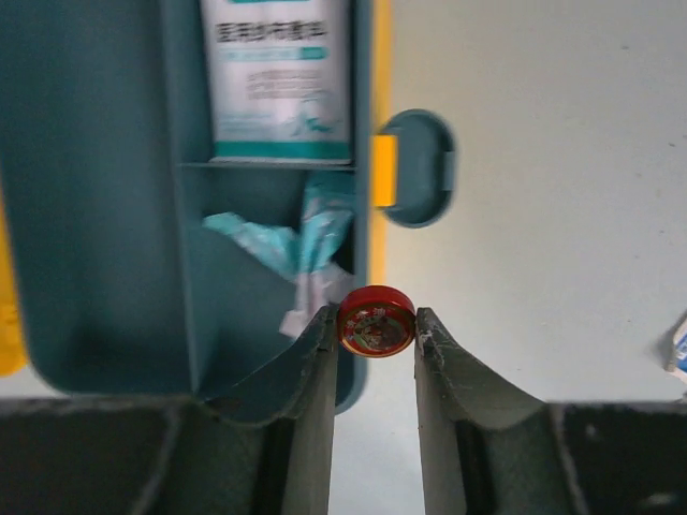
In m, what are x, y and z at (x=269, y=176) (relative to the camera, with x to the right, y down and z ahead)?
(-0.031, -0.035, 0.203)

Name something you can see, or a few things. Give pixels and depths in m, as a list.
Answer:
- white packet [276, 75]: 0.190 m
- small round red tin [378, 330]: 0.144 m

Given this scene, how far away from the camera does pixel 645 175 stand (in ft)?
0.889

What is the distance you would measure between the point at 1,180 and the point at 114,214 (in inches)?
1.66

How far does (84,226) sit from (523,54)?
25.7cm

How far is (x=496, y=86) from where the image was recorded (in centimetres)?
27.5

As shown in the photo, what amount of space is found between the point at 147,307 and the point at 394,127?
0.480 ft

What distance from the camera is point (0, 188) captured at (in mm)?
204

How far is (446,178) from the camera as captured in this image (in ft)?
0.634

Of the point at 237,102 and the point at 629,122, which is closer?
the point at 237,102

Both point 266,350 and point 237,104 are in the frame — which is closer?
point 237,104

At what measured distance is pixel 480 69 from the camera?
275mm

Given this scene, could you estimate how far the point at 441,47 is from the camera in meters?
0.276

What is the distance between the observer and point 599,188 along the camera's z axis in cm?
27.8

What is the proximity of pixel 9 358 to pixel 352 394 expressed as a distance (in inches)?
7.22

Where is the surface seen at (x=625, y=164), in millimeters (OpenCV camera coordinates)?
(176, -58, 272)

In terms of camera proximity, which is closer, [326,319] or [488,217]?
[326,319]

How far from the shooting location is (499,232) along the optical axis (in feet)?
0.970
